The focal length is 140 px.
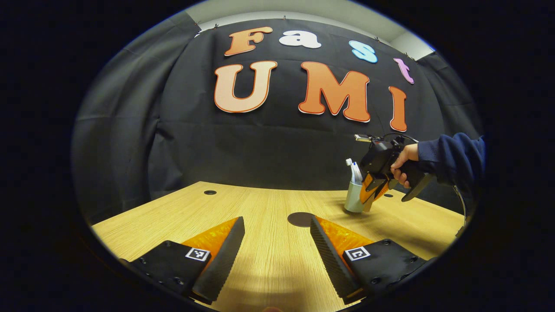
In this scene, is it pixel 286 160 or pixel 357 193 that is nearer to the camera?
pixel 357 193

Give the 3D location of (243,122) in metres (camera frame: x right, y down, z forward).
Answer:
(-0.159, -0.186, 0.621)

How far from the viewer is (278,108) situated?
608 mm

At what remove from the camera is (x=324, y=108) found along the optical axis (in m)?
0.602

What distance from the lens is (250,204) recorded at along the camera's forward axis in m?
0.490

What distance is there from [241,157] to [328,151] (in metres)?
0.436

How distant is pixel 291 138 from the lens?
2.101ft

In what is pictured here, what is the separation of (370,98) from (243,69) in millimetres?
712

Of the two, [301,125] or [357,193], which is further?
[301,125]

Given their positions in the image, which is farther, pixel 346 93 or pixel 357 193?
pixel 346 93

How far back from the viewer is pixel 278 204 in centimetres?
51.1

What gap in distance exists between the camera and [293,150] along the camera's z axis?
0.654m

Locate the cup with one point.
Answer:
(353,201)

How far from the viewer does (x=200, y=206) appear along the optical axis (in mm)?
403

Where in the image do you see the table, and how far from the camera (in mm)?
(269, 216), 407 mm

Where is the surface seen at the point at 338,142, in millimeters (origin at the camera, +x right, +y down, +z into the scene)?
(308, -83, 642)

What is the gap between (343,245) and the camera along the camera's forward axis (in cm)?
7.6

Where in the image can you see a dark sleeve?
(453, 158)

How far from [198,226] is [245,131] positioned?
0.497 metres

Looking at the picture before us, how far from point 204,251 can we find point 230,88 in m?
0.720
